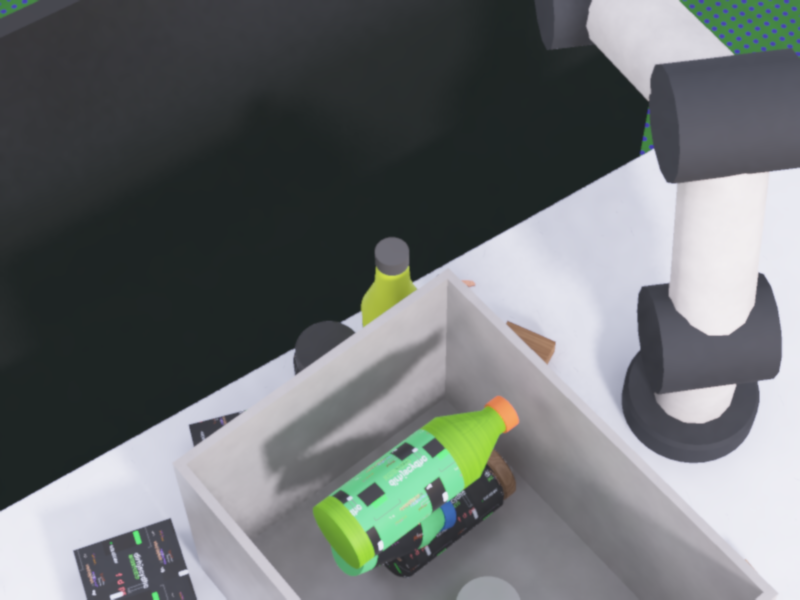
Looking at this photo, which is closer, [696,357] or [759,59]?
[759,59]

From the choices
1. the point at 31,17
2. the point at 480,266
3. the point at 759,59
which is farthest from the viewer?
the point at 480,266

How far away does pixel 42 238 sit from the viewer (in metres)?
1.68

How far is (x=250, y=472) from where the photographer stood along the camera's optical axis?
148.3cm

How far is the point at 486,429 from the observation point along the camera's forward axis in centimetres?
142.8

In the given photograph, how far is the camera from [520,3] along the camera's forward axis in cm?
185.8

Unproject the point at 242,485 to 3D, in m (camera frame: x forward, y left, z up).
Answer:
(1.490, 0.140, -0.164)

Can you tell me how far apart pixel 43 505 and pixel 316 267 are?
1.752ft

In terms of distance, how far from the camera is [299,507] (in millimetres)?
1604

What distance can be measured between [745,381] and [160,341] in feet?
2.37

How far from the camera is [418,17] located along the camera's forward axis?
1.77m

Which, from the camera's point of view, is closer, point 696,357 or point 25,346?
point 696,357

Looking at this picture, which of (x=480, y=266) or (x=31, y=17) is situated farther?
(x=480, y=266)

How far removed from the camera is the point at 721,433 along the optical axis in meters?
1.60

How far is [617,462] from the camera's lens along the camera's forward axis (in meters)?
1.41

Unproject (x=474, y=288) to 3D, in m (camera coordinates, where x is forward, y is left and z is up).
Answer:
(1.738, -0.077, 0.012)

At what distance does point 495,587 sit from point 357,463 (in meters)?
0.20

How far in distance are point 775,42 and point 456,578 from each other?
1.52m

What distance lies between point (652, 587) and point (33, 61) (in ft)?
2.37

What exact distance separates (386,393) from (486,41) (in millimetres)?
500

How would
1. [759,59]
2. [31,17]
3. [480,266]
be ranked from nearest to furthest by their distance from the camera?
[759,59] < [31,17] < [480,266]

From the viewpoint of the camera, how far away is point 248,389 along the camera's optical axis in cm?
167.7

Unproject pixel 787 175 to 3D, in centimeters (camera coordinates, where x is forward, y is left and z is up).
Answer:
(181.0, -41.7, 13.4)
